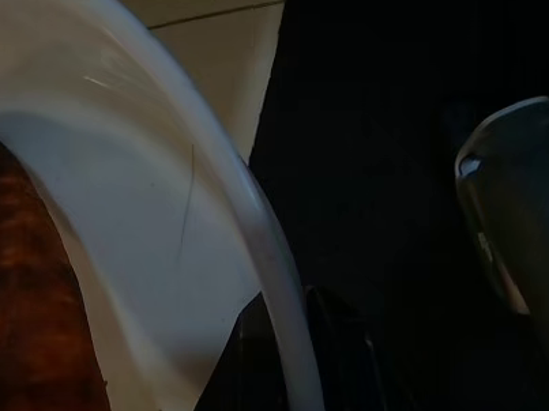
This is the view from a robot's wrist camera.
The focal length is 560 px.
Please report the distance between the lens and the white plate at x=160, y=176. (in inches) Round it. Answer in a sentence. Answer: It's 5 inches away.
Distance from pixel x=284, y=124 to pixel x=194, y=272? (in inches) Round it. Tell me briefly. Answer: approx 20 inches
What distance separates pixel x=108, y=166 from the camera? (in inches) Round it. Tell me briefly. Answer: Roughly 5 inches.
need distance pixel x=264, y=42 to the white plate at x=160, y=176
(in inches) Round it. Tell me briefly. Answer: roughly 20 inches
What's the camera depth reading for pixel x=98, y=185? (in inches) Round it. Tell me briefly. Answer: 5 inches, roughly.
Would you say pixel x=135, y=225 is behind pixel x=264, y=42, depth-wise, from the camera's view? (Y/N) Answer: N
